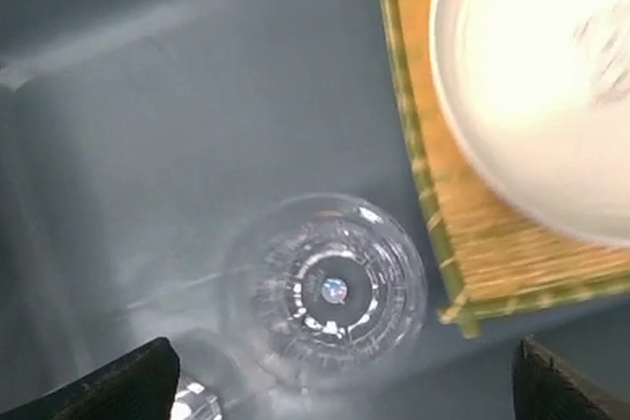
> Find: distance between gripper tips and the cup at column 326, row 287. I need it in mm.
199 millimeters
